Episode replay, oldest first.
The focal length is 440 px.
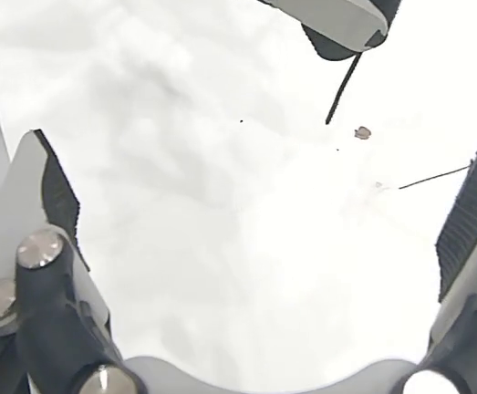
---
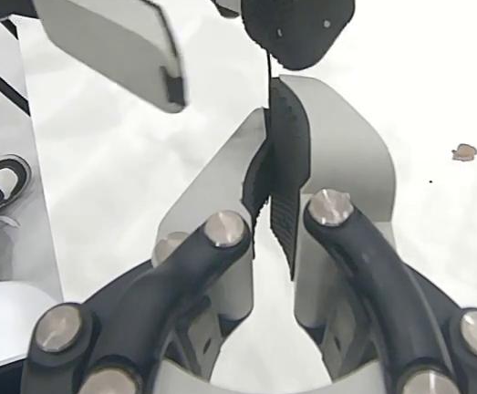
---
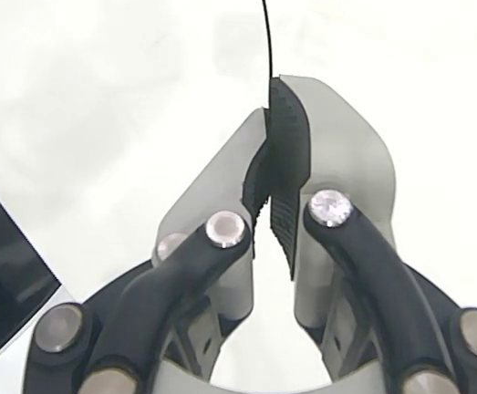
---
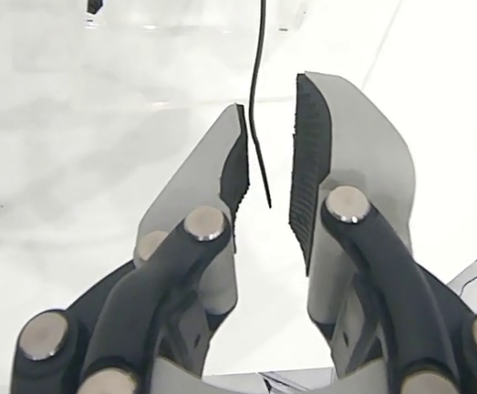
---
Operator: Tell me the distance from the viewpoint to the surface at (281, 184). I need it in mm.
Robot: 255 mm
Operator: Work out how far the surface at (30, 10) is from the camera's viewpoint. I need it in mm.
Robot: 135 mm
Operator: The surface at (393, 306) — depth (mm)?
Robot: 72 mm
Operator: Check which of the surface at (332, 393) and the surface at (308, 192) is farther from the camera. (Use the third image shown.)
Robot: The surface at (308, 192)
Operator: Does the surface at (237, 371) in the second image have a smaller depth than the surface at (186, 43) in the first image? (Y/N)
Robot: Y
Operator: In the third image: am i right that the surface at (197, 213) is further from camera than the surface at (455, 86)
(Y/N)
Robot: N
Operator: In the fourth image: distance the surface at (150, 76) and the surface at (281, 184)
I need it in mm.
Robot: 110 mm
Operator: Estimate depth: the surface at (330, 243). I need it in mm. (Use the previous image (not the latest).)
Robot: 83 mm
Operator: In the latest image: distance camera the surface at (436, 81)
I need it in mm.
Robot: 245 mm
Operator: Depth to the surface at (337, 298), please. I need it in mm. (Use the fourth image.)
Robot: 89 mm
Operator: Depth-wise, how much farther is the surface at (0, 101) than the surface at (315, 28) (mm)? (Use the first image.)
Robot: 143 mm
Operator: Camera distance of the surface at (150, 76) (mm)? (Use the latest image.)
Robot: 170 mm
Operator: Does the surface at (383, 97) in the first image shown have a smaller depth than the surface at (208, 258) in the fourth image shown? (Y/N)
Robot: N
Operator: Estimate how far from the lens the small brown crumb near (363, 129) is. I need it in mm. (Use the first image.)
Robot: 345 mm
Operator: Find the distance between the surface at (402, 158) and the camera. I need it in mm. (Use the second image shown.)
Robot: 255 mm
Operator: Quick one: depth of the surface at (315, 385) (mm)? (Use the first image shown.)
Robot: 295 mm
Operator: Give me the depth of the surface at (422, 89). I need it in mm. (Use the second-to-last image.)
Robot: 260 mm
